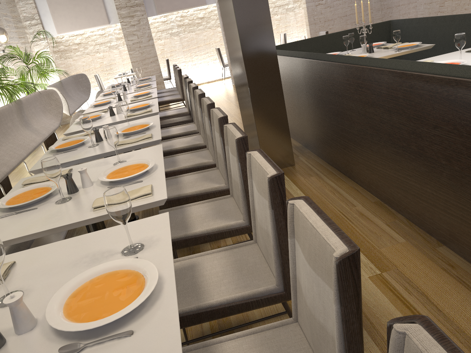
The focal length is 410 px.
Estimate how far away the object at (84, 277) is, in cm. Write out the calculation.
Edge pixels: (47, 321), (156, 267)
Physical size ≈ 35.1 cm
Size in pixels = √((156 − 47)² + (321 − 267)²) = 122 px
Distance from the camera = focal length × physical size / size in pixels = 410 × 35.1 / 122 = 118.0 cm
